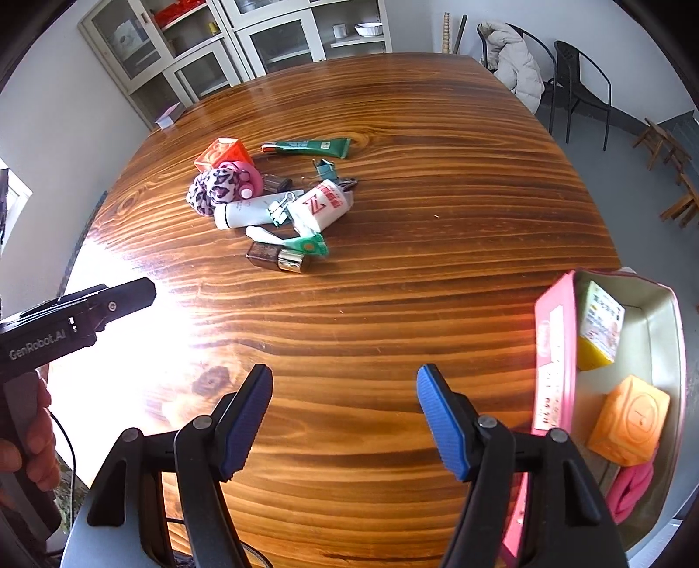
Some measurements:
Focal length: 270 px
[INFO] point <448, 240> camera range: 23 cm
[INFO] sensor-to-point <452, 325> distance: 20 cm
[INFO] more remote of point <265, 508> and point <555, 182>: point <555, 182>
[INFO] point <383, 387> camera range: 19 cm
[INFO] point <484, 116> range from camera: 30 cm
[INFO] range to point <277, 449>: 19 cm
